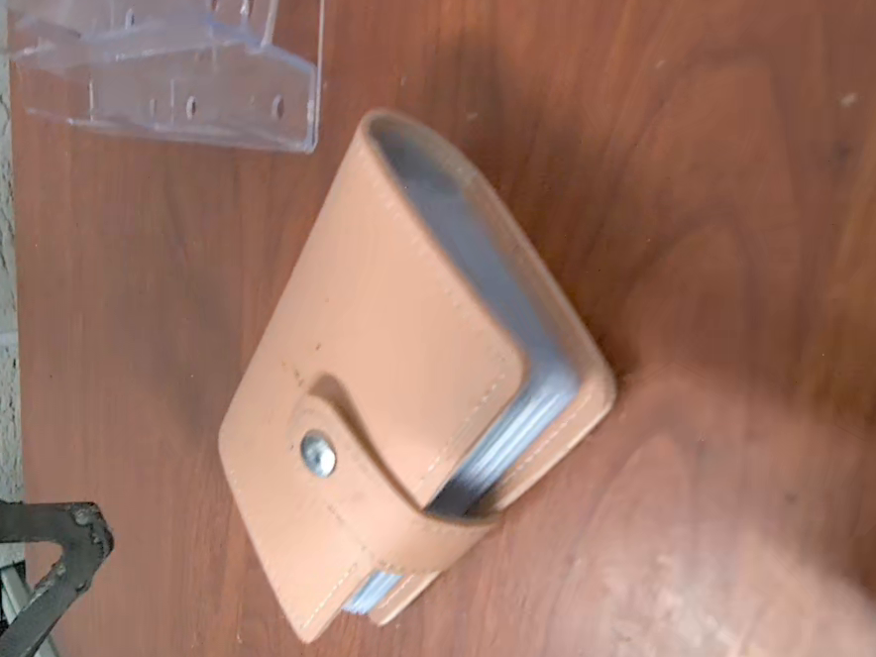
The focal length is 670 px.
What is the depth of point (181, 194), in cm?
26.7
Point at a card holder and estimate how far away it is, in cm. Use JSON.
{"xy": [387, 368], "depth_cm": 13.3}
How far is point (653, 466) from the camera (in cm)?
12.7
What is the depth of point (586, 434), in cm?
13.3
